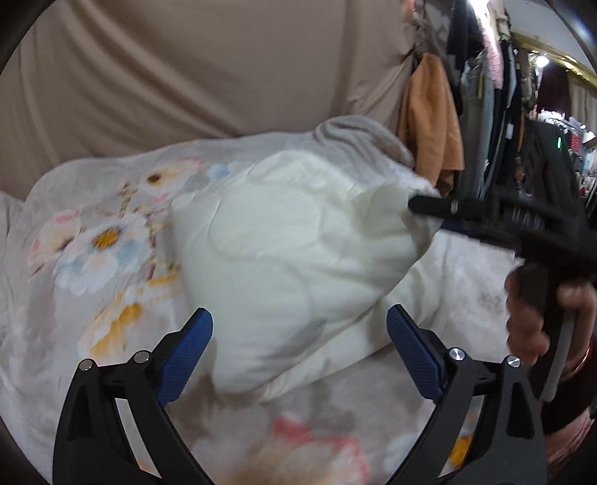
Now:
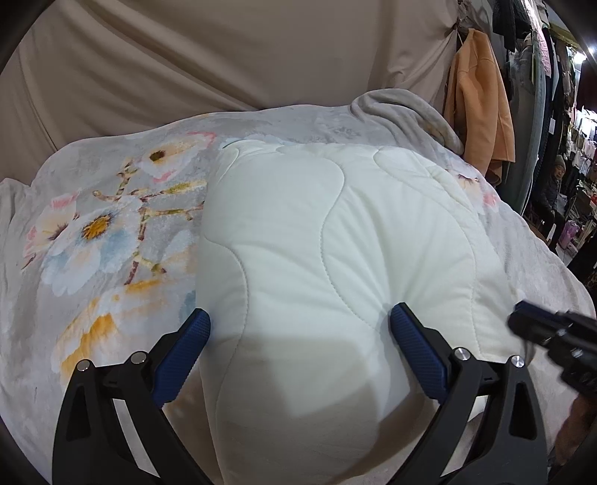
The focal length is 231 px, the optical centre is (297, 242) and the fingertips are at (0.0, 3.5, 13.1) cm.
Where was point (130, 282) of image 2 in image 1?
[151, 278]
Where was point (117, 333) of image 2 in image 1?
[147, 316]
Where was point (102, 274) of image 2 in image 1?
[123, 275]
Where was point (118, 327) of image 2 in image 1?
[146, 311]
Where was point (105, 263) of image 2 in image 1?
[124, 267]
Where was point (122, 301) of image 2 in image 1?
[147, 292]
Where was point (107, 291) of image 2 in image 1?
[131, 286]
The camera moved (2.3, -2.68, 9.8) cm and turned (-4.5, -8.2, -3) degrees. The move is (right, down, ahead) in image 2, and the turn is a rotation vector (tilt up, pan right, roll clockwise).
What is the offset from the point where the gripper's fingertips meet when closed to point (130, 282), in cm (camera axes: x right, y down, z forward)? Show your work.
In image 1: (151, 278)
Lens distortion: too large to triangulate
Estimated depth ≈ 20.8 cm
Right of the camera ≈ -18.8 cm
Down from the camera ≈ 4.5 cm
Offset = (right, down, depth) - fingertips = (-18.8, 4.5, 20.8) - (0.0, 3.5, 13.1) = (-18.8, 1.0, 7.7) cm
Would closing now pinch that exact spot? no
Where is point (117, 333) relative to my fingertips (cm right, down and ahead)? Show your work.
In image 1: (147, 316)
Lens distortion: too large to triangulate
Estimated depth ≈ 16.3 cm
Right of the camera ≈ -17.7 cm
Down from the camera ≈ 9.0 cm
Offset = (right, down, depth) - fingertips = (-17.7, 9.0, 16.3) - (0.0, 3.5, 13.1) = (-17.7, 5.5, 3.2) cm
Would closing now pinch that exact spot? no
